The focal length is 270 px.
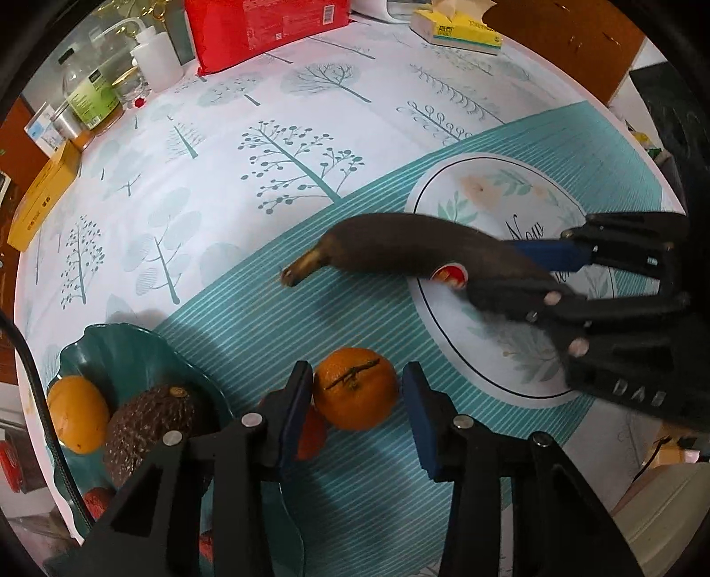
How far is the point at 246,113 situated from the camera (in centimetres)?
20.8

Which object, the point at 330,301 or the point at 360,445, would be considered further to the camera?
the point at 330,301

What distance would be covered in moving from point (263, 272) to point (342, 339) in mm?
62

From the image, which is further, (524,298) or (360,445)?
(360,445)

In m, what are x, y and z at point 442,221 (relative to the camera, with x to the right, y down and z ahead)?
(0.043, -0.039, 0.124)

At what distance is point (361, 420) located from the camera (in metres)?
0.109

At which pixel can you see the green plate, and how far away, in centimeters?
[132, 350], 12.3 centimeters

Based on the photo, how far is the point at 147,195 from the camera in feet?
0.594

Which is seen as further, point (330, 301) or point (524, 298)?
point (330, 301)

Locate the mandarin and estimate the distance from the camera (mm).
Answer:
(355, 389), 108 mm

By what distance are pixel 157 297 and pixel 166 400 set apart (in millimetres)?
88

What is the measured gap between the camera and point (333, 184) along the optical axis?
0.177 meters

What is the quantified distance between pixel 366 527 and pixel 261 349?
0.395 feet

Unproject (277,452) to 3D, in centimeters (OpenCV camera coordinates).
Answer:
(-2.1, 4.2, 6.6)

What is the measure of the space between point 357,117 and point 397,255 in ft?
0.520

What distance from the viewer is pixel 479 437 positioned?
0.215 ft

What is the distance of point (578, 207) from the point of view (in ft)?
0.587

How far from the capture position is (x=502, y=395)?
0.448ft

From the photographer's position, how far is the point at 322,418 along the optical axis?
0.117m
